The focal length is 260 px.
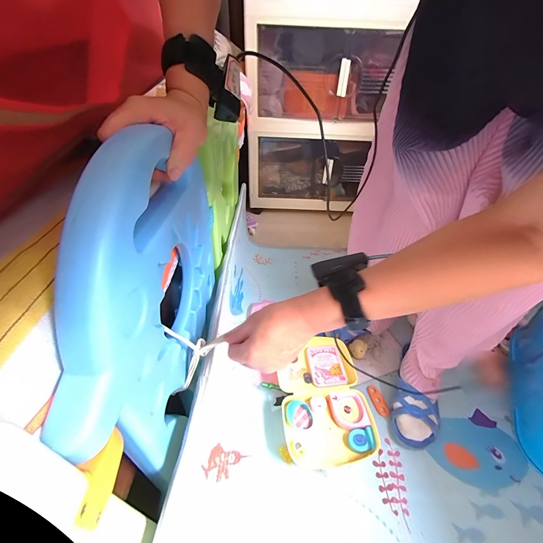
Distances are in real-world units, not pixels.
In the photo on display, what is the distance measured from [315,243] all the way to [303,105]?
1.893 feet

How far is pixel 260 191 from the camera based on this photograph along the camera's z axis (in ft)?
4.303

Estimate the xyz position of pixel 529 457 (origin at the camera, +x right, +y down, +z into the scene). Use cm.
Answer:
(55.5, 40.1, 56.3)

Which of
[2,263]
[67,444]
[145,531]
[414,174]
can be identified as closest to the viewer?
[67,444]

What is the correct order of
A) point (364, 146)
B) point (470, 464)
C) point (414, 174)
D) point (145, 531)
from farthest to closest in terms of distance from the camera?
point (364, 146) → point (470, 464) → point (414, 174) → point (145, 531)

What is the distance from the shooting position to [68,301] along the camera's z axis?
16.7cm

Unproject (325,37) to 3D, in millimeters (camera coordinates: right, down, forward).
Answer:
(188, -811, 904)

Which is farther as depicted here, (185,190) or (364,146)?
(364,146)

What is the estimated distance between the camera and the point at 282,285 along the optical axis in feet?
3.038

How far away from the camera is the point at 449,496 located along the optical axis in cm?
51.4

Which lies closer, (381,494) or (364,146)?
(381,494)

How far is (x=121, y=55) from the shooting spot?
0.247 m

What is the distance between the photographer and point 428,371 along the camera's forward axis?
60.4cm

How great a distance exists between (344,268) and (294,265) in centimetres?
65.7

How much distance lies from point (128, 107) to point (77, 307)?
186 millimetres

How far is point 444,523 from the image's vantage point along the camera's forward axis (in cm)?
48.3

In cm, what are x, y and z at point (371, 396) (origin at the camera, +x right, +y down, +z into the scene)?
(25.3, 31.7, 66.0)

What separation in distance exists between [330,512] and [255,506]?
140mm

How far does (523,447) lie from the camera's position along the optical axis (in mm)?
577

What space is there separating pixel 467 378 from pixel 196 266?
764mm

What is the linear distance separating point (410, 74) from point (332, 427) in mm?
693

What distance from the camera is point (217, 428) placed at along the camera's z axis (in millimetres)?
573

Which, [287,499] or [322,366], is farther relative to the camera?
[322,366]
